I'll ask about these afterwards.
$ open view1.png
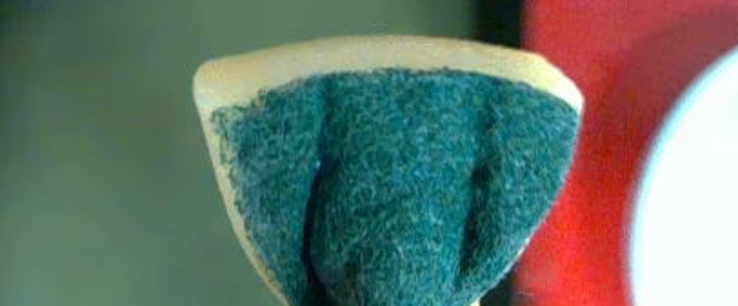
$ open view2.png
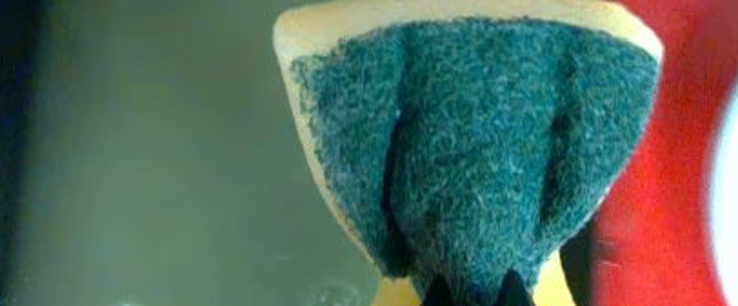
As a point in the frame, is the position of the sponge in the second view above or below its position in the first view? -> above
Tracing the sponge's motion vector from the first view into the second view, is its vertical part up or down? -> up
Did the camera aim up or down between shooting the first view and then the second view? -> down
